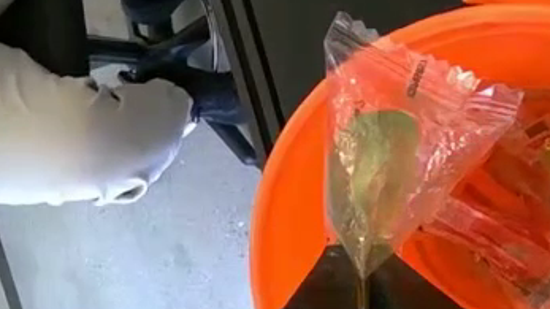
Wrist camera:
**Question:** Estimate how far from the lens point (447, 282) is. [centimeters]
**Answer:** 22.1 centimeters

**Question:** Estimate how far from the lens point (46, 41) is. [centimeters]
**Answer:** 77.9 centimeters

**Question:** Estimate how far point (49, 130) lies from point (27, 260) in the physical scene. [centimeters]
**Answer:** 128.5 centimeters

**Question:** Find the distance between point (447, 282) and point (504, 297). [centimeters]
**Answer:** 2.5 centimeters

**Question:** Quick one: depth of point (76, 62)? [centimeters]
**Answer:** 80.4 centimeters

**Question:** which of point (49, 130) and point (27, 260) does the camera see from farther away
**Answer:** point (27, 260)

**Question:** What is the true 3D distance from point (46, 41) to point (76, 62)? [centimeters]
**Answer:** 4.8 centimeters

**Question:** Could you figure out which of point (504, 297) and point (94, 227) is farther away?
**Answer:** point (94, 227)

